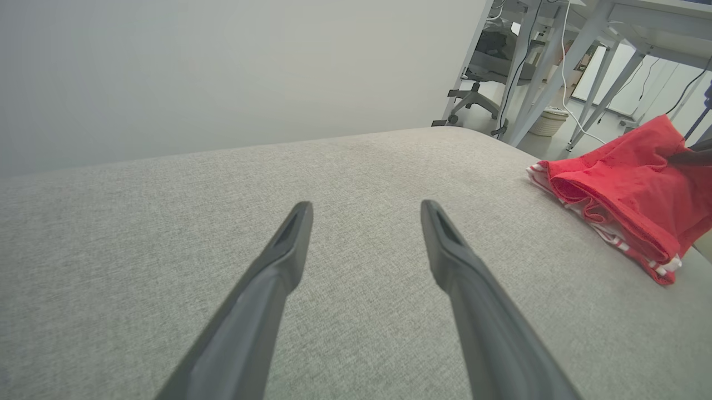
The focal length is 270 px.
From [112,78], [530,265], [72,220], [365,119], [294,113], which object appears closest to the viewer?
[72,220]

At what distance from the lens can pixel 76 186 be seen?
0.195m

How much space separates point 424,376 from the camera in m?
0.135

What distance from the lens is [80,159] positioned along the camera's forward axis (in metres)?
0.383

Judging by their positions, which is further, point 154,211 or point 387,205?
point 387,205

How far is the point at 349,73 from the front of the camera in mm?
535

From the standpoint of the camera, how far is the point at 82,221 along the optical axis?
167 mm

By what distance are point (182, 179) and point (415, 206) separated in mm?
208

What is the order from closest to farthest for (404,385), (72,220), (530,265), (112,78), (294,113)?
(404,385) → (72,220) → (530,265) → (112,78) → (294,113)

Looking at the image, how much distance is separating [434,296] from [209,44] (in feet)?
1.450

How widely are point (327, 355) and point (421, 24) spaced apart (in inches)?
24.43

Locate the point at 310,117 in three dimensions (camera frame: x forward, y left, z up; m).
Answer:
(0.545, 0.088, 0.148)

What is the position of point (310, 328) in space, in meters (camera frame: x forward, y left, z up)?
(0.142, 0.023, -0.073)

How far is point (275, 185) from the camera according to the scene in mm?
243

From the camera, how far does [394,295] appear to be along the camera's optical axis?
0.560 ft

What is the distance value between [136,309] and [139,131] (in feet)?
1.253

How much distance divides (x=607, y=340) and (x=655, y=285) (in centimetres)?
12.3

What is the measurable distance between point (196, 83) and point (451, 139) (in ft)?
1.368

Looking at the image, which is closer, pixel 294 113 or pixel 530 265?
pixel 530 265

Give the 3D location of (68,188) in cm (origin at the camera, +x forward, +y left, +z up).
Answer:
(19.1, 21.2, 0.2)

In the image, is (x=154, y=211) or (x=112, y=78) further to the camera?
(x=112, y=78)

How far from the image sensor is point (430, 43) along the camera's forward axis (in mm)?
597

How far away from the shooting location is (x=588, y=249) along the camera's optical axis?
26.4cm
